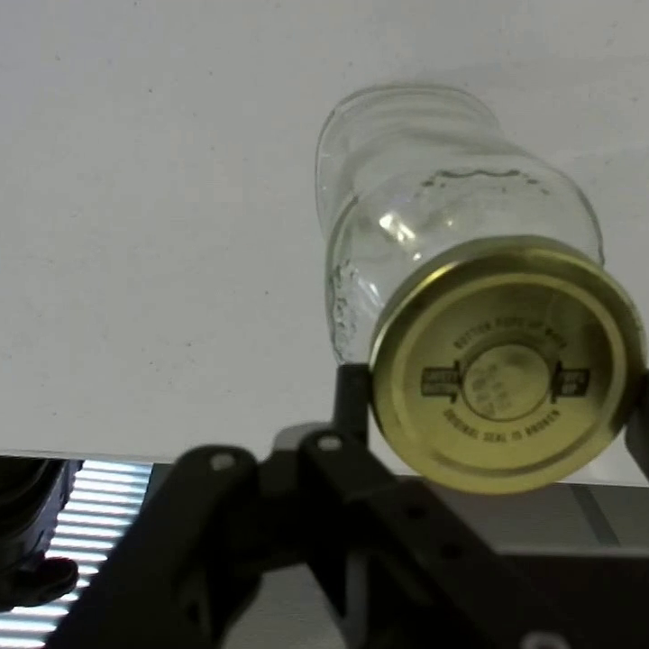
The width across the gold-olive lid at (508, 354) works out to 65 mm.
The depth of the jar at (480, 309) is 151 mm.
